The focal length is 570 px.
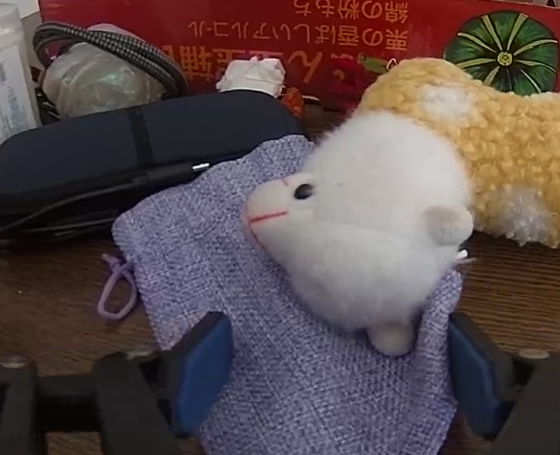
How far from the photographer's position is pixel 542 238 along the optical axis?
18.9 centimetres

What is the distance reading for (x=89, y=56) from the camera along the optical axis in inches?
10.56

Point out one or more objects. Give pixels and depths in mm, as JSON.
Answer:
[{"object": "sheep", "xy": [375, 237], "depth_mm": 148}]

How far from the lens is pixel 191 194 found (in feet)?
0.699

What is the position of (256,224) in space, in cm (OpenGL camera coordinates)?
(-0.7, 0.1, -16.5)

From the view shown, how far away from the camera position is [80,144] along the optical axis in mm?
237

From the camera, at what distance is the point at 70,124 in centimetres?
25.2

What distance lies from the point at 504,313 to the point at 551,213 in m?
0.038

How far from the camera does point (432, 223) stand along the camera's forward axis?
148 mm

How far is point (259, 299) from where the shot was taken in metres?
0.180

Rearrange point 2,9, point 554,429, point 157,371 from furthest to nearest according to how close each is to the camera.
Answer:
point 2,9, point 157,371, point 554,429

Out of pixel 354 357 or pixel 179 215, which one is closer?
pixel 354 357

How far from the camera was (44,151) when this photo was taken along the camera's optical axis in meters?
0.235

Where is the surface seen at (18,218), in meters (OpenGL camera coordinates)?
(-0.105, 0.002, -0.214)

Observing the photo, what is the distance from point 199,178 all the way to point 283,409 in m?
0.101

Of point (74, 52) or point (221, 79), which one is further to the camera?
point (221, 79)

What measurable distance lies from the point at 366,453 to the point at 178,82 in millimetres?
217
